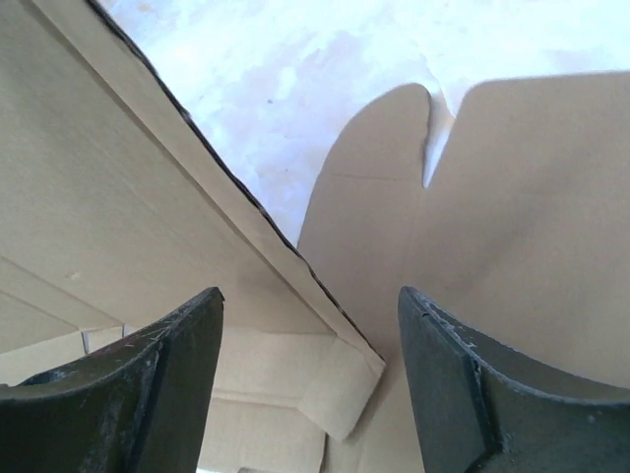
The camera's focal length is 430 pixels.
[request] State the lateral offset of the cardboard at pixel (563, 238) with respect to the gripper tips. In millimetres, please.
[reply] Maybe 103 mm right.
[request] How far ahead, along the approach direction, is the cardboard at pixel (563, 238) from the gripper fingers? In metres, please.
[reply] 0.031 m forward.
